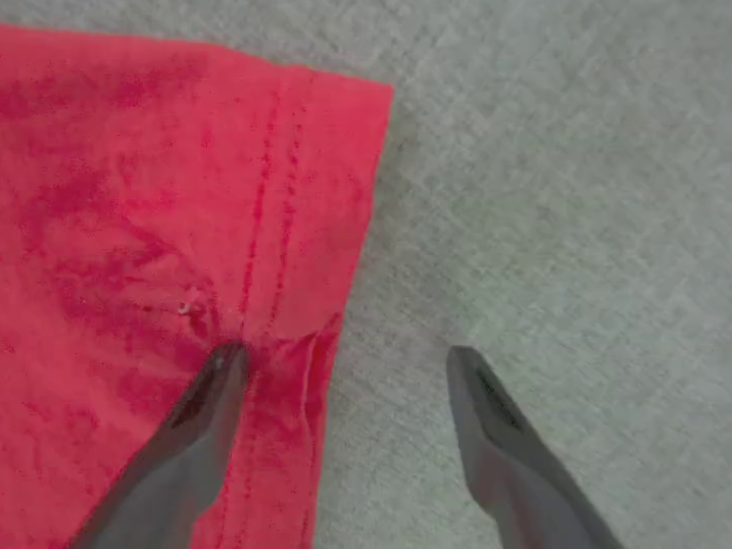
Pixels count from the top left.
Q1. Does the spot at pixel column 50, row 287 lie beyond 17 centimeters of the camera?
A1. no

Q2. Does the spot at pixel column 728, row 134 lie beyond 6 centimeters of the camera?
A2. yes

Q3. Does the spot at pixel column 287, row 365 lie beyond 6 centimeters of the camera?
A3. yes

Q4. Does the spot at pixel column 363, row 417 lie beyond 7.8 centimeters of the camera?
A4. yes

